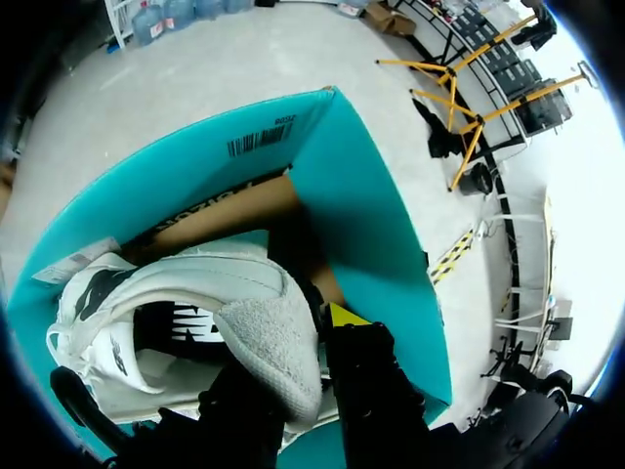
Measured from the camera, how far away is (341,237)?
18.1 cm

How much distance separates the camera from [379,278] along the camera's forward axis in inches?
5.93

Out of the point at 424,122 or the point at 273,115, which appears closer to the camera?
the point at 273,115

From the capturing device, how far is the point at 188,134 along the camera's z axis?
2.99 inches

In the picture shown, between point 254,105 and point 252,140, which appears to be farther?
point 252,140

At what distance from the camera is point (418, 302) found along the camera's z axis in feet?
0.383

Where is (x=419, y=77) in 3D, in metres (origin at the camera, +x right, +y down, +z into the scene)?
(1.080, -1.568, 1.485)

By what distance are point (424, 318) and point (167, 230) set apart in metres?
0.256

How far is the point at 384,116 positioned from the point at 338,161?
1455 millimetres

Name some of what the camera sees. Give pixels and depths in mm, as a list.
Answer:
- teal box wall (370, 195): 119 mm

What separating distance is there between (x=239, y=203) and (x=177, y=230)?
0.258 feet

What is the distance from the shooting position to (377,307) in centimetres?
17.2

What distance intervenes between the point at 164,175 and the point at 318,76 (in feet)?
4.822

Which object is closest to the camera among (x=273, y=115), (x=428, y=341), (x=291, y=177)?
(x=273, y=115)

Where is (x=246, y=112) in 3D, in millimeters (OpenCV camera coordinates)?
(-33, -57, 85)

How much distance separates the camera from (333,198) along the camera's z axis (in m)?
0.160

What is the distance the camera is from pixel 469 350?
144.2 centimetres

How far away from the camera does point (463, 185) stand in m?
1.420
